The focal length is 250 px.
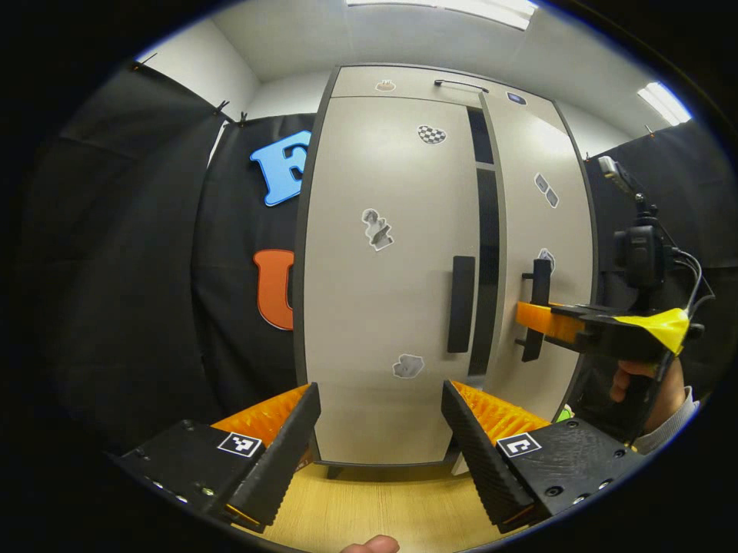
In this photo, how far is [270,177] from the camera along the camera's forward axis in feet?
2.55

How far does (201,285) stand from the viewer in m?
0.72

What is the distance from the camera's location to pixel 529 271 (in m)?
0.32

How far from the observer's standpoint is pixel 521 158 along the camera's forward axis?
1.042 ft

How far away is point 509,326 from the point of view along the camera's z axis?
1.059ft

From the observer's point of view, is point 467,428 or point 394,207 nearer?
point 467,428

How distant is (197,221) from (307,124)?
58.8cm

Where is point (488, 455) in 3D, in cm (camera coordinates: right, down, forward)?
(4.2, 7.5, 5.9)

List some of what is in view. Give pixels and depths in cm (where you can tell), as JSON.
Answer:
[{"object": "tall beige double-door shoe cabinet", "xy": [390, 231], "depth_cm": 33.1}, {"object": "floor", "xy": [374, 507]}, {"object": "thin handle", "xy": [460, 83]}]

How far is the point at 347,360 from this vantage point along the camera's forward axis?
341 millimetres

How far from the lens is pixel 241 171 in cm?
75.9

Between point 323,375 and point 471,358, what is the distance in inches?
9.07

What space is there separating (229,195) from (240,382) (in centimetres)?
77.6

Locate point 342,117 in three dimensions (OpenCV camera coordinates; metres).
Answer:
(-0.051, -0.297, 0.326)

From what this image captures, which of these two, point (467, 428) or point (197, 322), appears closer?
point (467, 428)

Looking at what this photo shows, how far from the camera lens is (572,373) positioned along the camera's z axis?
325 mm

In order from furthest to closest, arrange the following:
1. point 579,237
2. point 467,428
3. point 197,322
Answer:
1. point 197,322
2. point 579,237
3. point 467,428

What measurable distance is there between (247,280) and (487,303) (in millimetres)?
735
